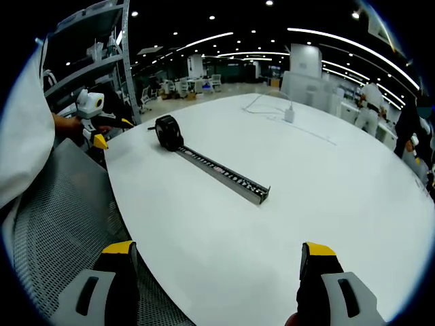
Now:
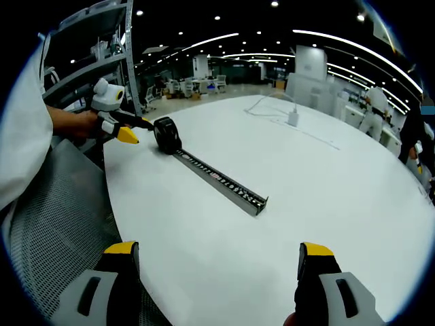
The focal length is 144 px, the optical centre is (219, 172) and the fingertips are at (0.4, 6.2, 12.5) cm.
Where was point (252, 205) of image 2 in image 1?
[255, 194]
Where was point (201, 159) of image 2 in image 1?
[204, 154]
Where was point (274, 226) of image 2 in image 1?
[276, 219]
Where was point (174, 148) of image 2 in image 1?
[176, 145]
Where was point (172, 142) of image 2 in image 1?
[173, 140]
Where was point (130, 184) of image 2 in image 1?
[132, 181]
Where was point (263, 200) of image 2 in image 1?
[266, 190]
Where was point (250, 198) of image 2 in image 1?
[253, 188]
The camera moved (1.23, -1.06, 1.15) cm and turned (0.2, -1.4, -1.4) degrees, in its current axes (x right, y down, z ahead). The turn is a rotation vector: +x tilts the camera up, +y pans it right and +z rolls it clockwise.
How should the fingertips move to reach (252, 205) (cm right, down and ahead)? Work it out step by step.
In image 1: (255, 194)
Lens distortion: small
With the camera's turn undone = (255, 194) rotated by (-0.2, 1.4, 1.4) degrees = (258, 196)
Shift in y = 196 - 205 = -9 px, too small to triangulate
Depth by eye ≈ 20.1 cm
Right of the camera ≈ 4.8 cm
Down from the camera ≈ 4.8 cm
Offset = (right, down, depth) - fingertips = (4.8, 4.8, 20.1) - (0.4, 6.2, 12.5) = (4.4, -1.4, 7.6) cm
Is that point where the fingertips would close? no
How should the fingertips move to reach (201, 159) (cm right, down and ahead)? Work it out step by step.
In image 1: (204, 154)
Lens distortion: small
With the camera's turn undone = (204, 154) rotated by (-0.2, 1.4, 1.4) degrees = (208, 154)
Shift in x = 208 - 201 = 7 px, too small to triangulate
Depth by eye ≈ 30.6 cm
Right of the camera = (x - centre x) * depth / focal length = (201 - 219) * 30.6 / 144 = -3.8 cm
Down from the camera = (y - centre y) * depth / focal length = (159 - 172) * 30.6 / 144 = -2.8 cm
Offset = (right, down, depth) - fingertips = (-3.8, -2.8, 30.6) - (0.4, 6.2, 12.5) = (-4.2, -9.0, 18.1) cm
Is that point where the fingertips would close? no
